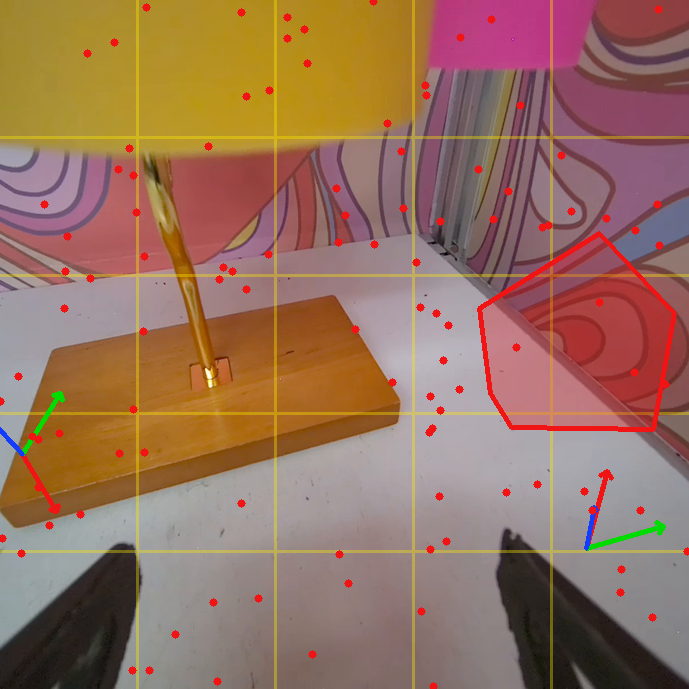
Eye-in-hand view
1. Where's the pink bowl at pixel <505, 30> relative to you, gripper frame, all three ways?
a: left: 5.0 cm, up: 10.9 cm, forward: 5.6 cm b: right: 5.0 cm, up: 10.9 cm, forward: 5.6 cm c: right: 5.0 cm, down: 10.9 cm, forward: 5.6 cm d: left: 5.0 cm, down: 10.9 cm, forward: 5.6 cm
b
